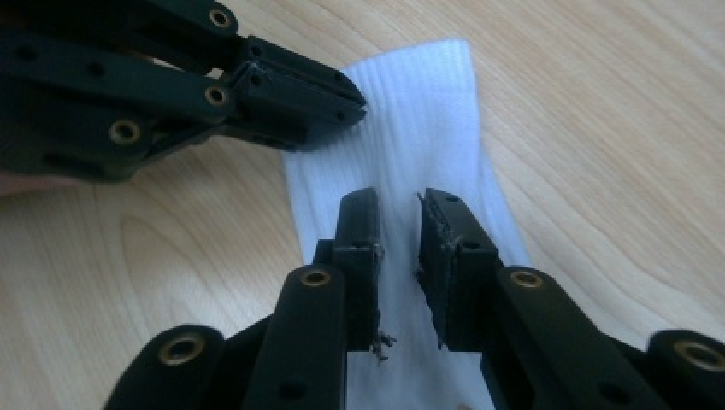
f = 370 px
Looking at the spot at column 28, row 269 and the spot at column 202, row 364, what sits nearer the lens is the spot at column 202, row 364.
The distance from the spot at column 28, row 269 to the sock located at column 411, row 128 is 0.149 metres.
Relative to the camera, the sock located at column 411, row 128 sits at a depth of 0.121 metres.
The distance from the camera to the spot at column 717, row 282 is 0.114 metres.
Of the two, the spot at column 70, row 67 and the spot at column 300, row 209, the one nearest the camera is the spot at column 70, row 67.
